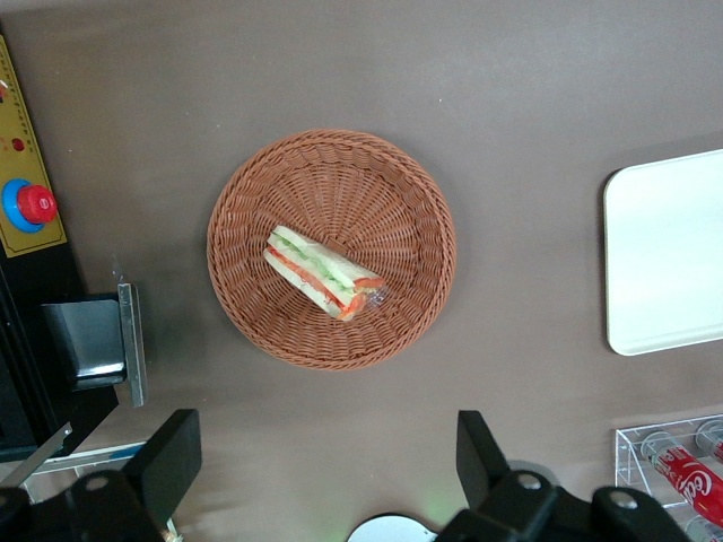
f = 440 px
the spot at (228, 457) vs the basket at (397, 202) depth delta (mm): 122
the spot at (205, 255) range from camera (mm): 569
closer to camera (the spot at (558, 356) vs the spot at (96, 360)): spot at (96, 360)
